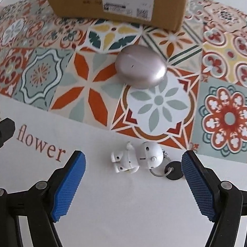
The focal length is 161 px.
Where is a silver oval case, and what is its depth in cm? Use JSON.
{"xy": [141, 66], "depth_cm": 17.0}
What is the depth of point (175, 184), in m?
0.157
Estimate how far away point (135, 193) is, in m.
0.158
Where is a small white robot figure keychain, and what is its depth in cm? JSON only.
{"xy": [136, 158], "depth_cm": 14.6}
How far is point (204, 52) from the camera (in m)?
0.201
